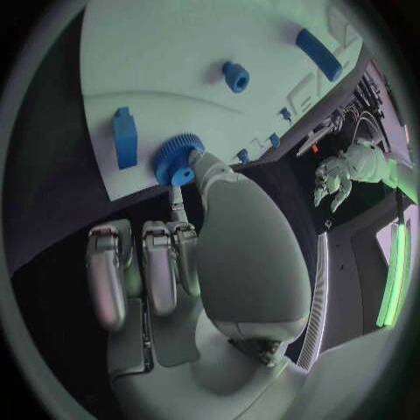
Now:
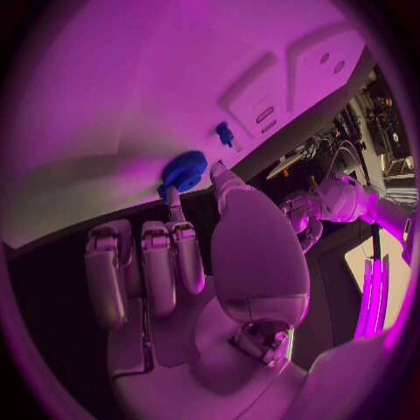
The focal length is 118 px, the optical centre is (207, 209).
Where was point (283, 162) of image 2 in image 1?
[311, 137]
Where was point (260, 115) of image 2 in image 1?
[303, 102]
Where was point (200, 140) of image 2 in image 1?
[272, 118]
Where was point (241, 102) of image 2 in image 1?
[297, 97]
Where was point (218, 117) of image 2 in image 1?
[283, 104]
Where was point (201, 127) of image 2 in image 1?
[276, 110]
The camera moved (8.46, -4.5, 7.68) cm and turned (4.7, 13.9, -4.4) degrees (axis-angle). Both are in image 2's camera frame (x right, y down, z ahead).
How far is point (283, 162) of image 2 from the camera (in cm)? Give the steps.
In image 1: (311, 137)
Lens distortion: too large to triangulate
Depth by eye ~ 121.5 cm
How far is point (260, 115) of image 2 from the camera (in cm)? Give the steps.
In image 1: (303, 102)
Lens distortion: too large to triangulate
Depth by eye ~ 10.7 cm
